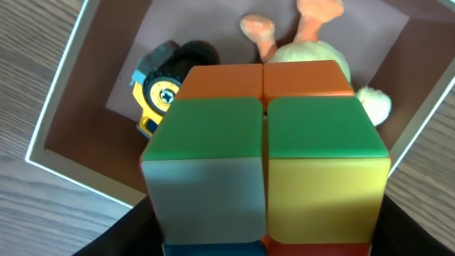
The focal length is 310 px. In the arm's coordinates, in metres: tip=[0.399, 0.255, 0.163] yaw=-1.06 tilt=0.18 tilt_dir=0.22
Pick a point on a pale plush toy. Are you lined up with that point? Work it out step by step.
Pale plush toy: at (307, 19)
Going straight down, the gripper lands at: (265, 196)
Offset right in the image ≈ 0.037 m
Offset up in the image ≈ 0.047 m
Image right, in the arm's axes = (cos(yaw), sin(yaw)) = (cos(-1.06), sin(-1.06)) = (0.489, -0.872)
Image up, in the arm's axes = (-sin(yaw), cos(yaw)) = (0.872, 0.489)
Move = offset right × image right + offset up × image up = 0.037 × (0.489, -0.872) + 0.047 × (0.872, 0.489) = (0.059, -0.009) m
New position = tip + move = (0.399, 0.255) + (0.059, -0.009) = (0.458, 0.246) m
Distance to move = √(0.059² + (-0.009)²) = 0.060 m
Lined up (within 0.02 m)? 0.060 ≥ 0.02, so no
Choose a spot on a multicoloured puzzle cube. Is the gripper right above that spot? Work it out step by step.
Multicoloured puzzle cube: at (265, 152)
Going straight down, the gripper lands at: (265, 196)
Offset right in the image ≈ -0.001 m
Offset up in the image ≈ 0.027 m
Image right, in the arm's axes = (cos(yaw), sin(yaw)) = (cos(-1.06), sin(-1.06)) = (0.489, -0.872)
Image up, in the arm's axes = (-sin(yaw), cos(yaw)) = (0.872, 0.489)
Move = offset right × image right + offset up × image up = -0.001 × (0.489, -0.872) + 0.027 × (0.872, 0.489) = (0.023, 0.014) m
New position = tip + move = (0.399, 0.255) + (0.023, 0.014) = (0.422, 0.269) m
Distance to move = √(0.023² + 0.014²) = 0.027 m
Lined up (within 0.02 m)? 0.027 ≥ 0.02, so no
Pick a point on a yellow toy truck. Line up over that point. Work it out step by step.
Yellow toy truck: at (160, 85)
Going straight down, the gripper lands at: (265, 196)
Offset right in the image ≈ -0.060 m
Offset up in the image ≈ 0.008 m
Image right, in the arm's axes = (cos(yaw), sin(yaw)) = (cos(-1.06), sin(-1.06)) = (0.489, -0.872)
Image up, in the arm's axes = (-sin(yaw), cos(yaw)) = (0.872, 0.489)
Move = offset right × image right + offset up × image up = -0.060 × (0.489, -0.872) + 0.008 × (0.872, 0.489) = (-0.022, 0.056) m
New position = tip + move = (0.399, 0.255) + (-0.022, 0.056) = (0.377, 0.311) m
Distance to move = √((-0.022)² + 0.056²) = 0.060 m
Already lined up (within 0.02 m)? 0.060 ≥ 0.02, so no
